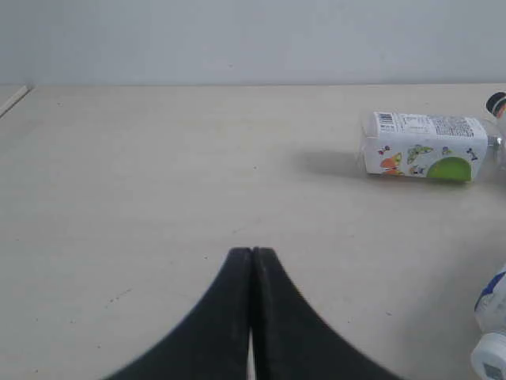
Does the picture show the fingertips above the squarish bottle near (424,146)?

No

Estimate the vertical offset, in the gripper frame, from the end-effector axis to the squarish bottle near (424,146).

Down 45 millimeters

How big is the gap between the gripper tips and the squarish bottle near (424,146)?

Around 342 millimeters

